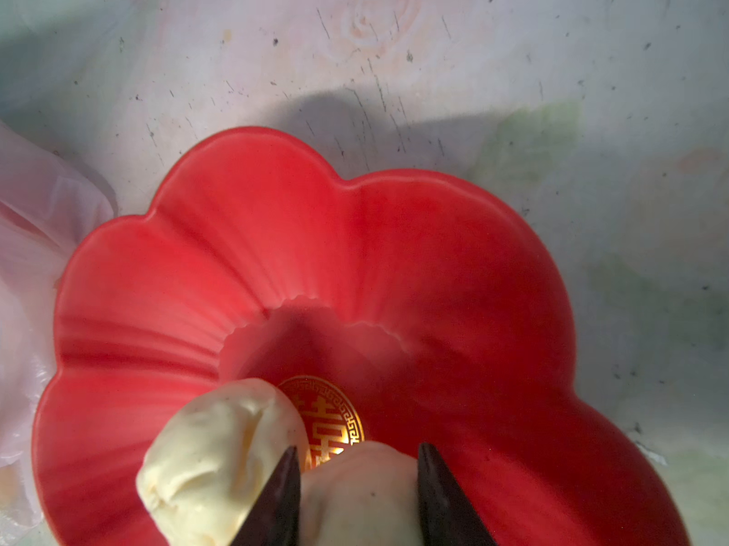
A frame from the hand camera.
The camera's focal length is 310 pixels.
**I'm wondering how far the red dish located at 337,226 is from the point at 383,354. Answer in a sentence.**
The distance separating the point at 383,354 and the red dish located at 337,226 is roughly 2.5 inches.

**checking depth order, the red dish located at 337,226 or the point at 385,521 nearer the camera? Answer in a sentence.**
Between the point at 385,521 and the red dish located at 337,226, the nearer to the camera turns out to be the point at 385,521.

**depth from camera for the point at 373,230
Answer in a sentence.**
The point at 373,230 appears at a camera distance of 4.4 inches.

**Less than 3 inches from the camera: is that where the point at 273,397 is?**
Nope

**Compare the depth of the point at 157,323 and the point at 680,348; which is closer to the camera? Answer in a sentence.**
Of the point at 157,323 and the point at 680,348, the shallower in depth is the point at 680,348.

